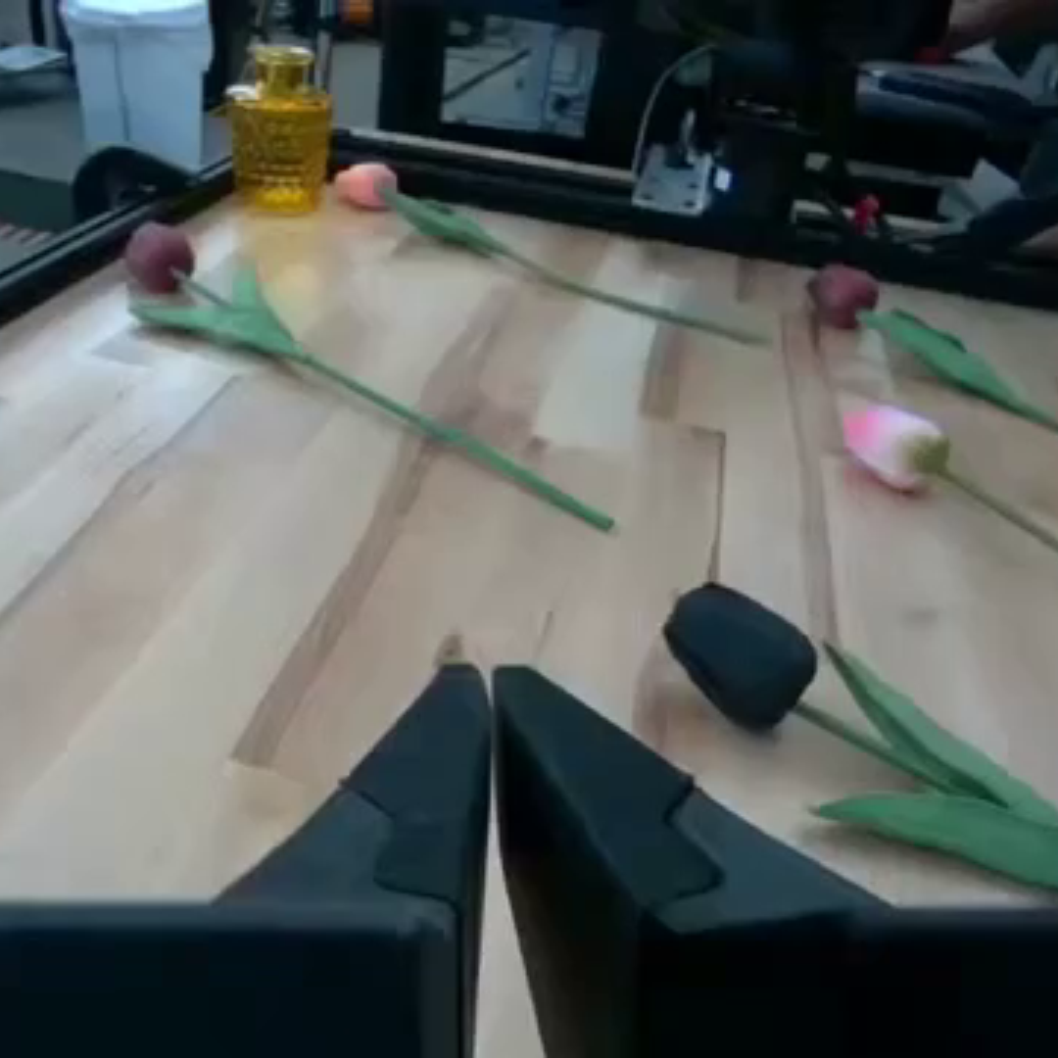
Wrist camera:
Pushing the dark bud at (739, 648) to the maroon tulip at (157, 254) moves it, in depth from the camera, farther
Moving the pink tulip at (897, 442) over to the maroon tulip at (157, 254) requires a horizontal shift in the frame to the left.
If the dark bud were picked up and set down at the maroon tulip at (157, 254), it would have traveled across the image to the left.
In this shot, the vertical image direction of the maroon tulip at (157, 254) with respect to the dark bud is up.
